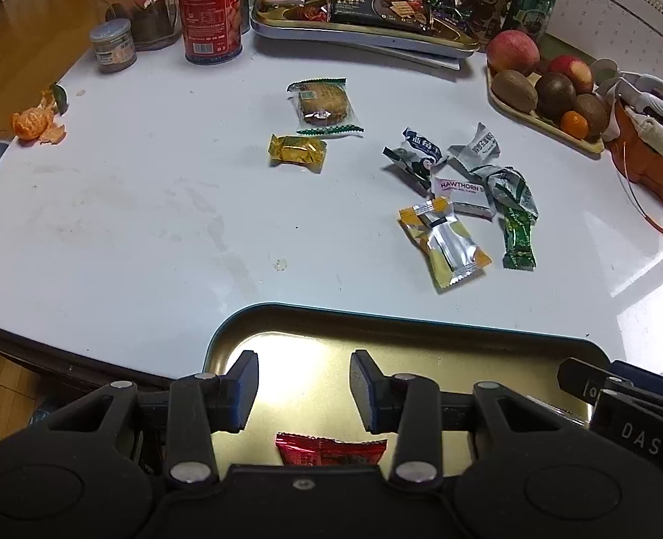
For the spot at 429,357 and the spot at 514,272, whose distance to the camera is larger? Answer: The spot at 514,272
depth check: the spot at 630,219 beyond the spot at 64,21? Return a boolean. Answer: False
Which object lies further away from the lens, the spot at 583,90 or the spot at 191,226? Answer: The spot at 583,90
Give the depth of the spot at 150,246 relative to the camera. Report lengths in inches. Answer: 11 in
How far is the spot at 514,272 away from the spot at 64,21? Report lengths in inches. Answer: 71 in
how far apart the spot at 150,246 and the spot at 630,219
Report lengths in inches. Answer: 21 in
